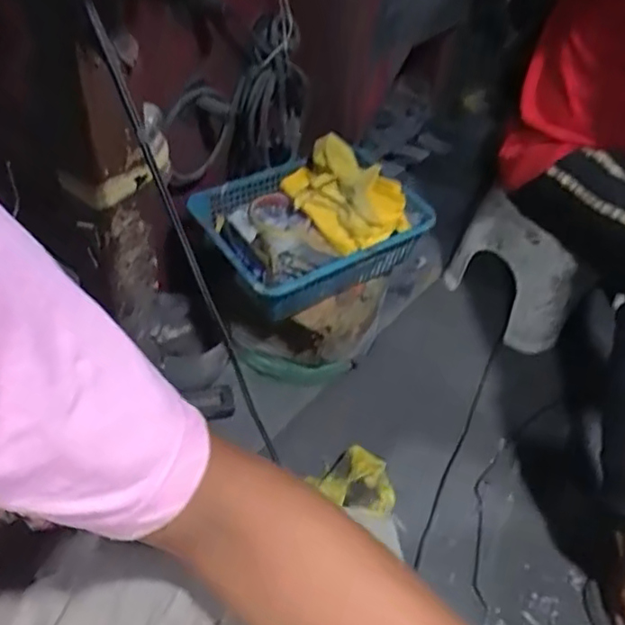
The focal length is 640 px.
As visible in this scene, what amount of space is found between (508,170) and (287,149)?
13.85 inches

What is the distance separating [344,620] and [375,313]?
73.7cm

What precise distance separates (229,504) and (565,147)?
2.411 ft

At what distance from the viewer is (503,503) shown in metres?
0.93

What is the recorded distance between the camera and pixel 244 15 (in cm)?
90.4

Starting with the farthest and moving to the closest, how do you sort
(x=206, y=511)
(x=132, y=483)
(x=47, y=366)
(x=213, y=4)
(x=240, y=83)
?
(x=240, y=83) > (x=213, y=4) > (x=206, y=511) > (x=132, y=483) > (x=47, y=366)

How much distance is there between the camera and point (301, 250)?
0.93 metres

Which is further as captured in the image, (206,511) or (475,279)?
(475,279)

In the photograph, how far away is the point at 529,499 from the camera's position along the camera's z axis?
93.0cm

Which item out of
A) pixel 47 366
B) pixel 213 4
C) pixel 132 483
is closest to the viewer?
pixel 47 366

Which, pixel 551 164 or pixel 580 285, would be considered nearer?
pixel 551 164

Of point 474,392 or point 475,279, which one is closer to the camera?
point 474,392

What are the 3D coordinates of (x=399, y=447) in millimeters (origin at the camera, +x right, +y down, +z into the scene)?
(133, 205, 974)

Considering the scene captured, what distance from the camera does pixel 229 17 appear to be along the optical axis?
885 mm

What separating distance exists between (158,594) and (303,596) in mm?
108

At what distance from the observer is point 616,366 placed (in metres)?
1.02

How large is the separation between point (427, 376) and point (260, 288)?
1.205ft

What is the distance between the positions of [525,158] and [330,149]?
29.5 centimetres

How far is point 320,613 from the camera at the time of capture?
1.063ft

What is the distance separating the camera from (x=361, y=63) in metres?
1.11

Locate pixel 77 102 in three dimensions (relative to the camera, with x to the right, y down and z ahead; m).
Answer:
(-0.159, -0.143, 0.434)

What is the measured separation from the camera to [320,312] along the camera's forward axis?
2.922 ft

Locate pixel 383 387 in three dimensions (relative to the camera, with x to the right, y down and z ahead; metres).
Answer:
(0.115, 0.122, 1.038)
